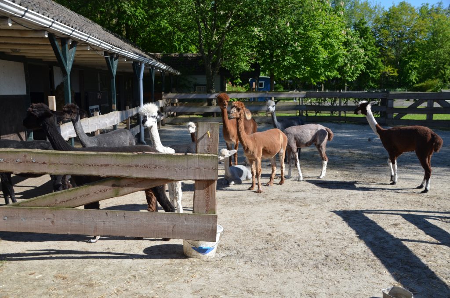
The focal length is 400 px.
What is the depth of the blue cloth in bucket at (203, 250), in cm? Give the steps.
Edges: (191, 247), (214, 248)
True size ≈ 24.5 cm
Apparent size = √((214 - 191)² + (248 - 247)²) = 23 px
Distance = focal length · true size / apparent size = 400 · 24.5 / 23 = 426.1 cm
